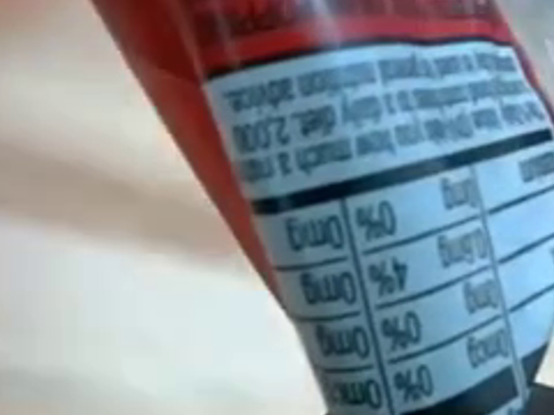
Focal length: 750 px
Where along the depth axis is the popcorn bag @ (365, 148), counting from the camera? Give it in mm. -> 64 mm
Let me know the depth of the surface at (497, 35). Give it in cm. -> 7.7 cm
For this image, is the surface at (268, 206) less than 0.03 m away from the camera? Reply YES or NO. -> NO
